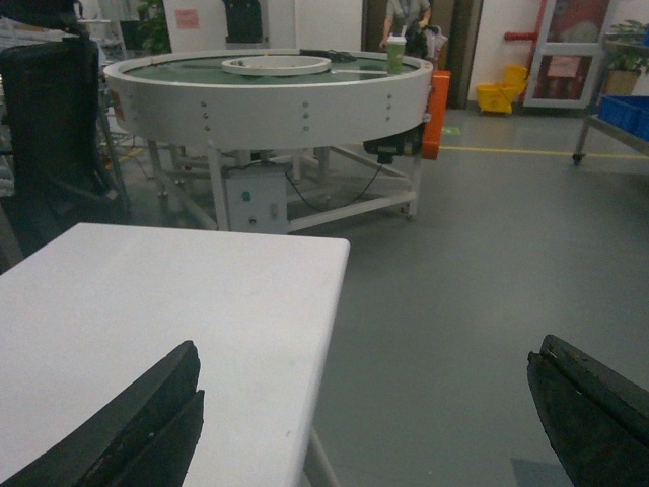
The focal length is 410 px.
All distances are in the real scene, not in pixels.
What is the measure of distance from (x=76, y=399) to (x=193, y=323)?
14.3cm

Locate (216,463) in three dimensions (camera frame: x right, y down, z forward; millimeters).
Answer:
(-99, 177, 345)

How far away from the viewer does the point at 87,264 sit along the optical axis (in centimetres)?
63.0

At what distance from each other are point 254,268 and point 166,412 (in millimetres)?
536

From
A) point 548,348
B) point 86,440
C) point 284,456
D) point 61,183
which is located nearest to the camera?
point 86,440

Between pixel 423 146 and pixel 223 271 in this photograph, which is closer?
pixel 223 271

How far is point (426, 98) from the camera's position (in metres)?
2.03

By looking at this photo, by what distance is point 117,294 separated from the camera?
55.9 cm

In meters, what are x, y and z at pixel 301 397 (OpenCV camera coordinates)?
(-0.032, 0.142, 0.405)

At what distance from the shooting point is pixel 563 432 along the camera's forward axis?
0.09 meters

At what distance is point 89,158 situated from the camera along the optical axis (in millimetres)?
1400

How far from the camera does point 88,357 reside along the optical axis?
45.5cm

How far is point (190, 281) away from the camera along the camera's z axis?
58.4cm

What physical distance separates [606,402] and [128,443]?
88mm

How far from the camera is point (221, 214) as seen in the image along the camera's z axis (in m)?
1.79

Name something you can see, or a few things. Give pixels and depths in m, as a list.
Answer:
- white table (184, 294): 0.558 m

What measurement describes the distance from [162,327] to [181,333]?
0.03m

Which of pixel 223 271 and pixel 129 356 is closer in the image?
pixel 129 356
